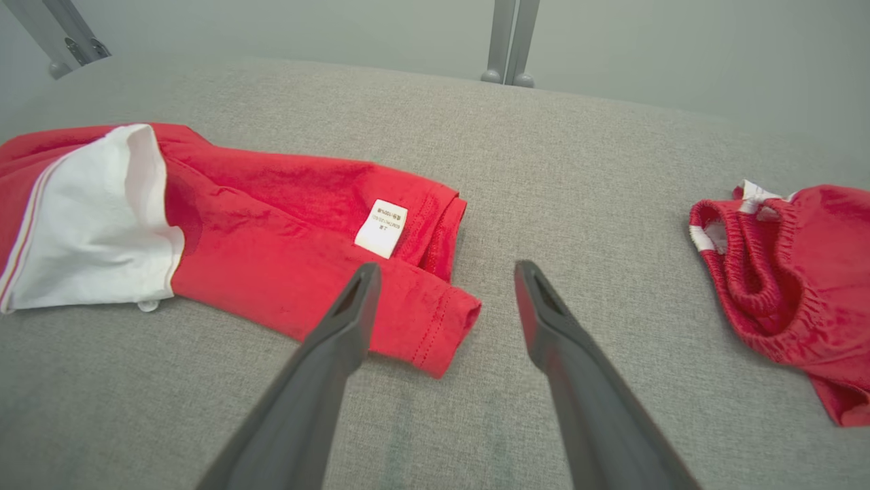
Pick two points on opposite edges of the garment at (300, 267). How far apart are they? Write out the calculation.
Real size ~ 12.1 cm
Edge pixels: (283, 333), (331, 158)
Size in pixels = sqrt((331 - 283)**2 + (333 - 158)**2) = 181 px
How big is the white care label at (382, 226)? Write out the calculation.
Real size ~ 3.2 cm
Edge pixels: (370, 251), (394, 204)
Size in pixels = sqrt((394 - 370)**2 + (251 - 204)**2) = 53 px
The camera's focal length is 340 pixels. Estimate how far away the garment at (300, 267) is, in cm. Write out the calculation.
Depth = focal length * real size / size in pixels = 340 * 12.1 / 181 = 22.7 cm
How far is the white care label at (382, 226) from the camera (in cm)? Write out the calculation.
Depth = focal length * real size / size in pixels = 340 * 3.2 / 53 = 20.5 cm
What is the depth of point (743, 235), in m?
0.23
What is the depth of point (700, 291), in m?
0.23
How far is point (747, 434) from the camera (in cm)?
18.7
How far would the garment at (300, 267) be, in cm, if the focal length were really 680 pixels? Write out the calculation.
Depth = focal length * real size / size in pixels = 680 * 12.1 / 181 = 45.5 cm
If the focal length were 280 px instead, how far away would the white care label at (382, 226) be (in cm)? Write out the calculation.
Depth = focal length * real size / size in pixels = 280 * 3.2 / 53 = 16.9 cm
